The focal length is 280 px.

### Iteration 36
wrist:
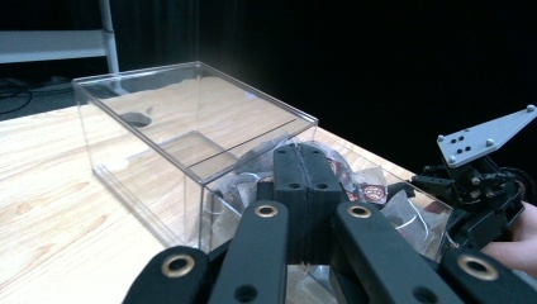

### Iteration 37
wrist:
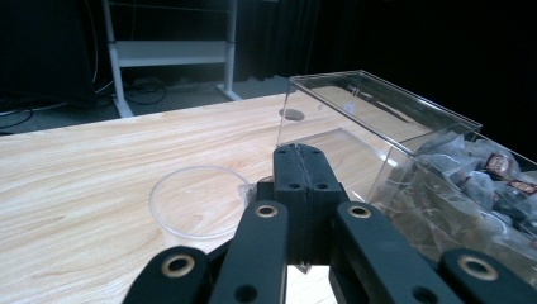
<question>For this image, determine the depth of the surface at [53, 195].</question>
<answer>Somewhere near 28.4 cm.</answer>
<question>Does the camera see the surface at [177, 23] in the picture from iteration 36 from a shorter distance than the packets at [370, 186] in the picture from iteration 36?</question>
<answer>No</answer>
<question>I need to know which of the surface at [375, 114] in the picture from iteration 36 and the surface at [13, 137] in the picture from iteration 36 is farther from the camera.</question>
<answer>I think the surface at [375, 114] in the picture from iteration 36.</answer>
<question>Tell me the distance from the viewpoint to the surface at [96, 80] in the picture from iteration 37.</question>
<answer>I'd estimate 163.6 cm.</answer>
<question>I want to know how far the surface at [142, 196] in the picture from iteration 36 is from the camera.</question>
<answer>Estimated at 24.8 cm.</answer>
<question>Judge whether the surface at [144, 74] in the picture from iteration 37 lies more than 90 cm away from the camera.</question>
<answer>Yes</answer>
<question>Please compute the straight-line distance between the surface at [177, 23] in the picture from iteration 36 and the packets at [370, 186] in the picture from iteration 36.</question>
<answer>~222.1 cm</answer>
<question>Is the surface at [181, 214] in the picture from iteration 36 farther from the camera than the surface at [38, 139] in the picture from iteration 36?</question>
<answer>No</answer>
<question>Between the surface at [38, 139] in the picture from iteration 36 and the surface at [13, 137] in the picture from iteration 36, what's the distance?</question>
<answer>2.7 cm</answer>
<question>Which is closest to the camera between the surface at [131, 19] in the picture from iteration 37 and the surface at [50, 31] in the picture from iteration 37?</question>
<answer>Should be the surface at [50, 31] in the picture from iteration 37.</answer>
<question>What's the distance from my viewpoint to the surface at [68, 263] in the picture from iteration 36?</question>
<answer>Roughly 22.7 cm from the viewpoint.</answer>
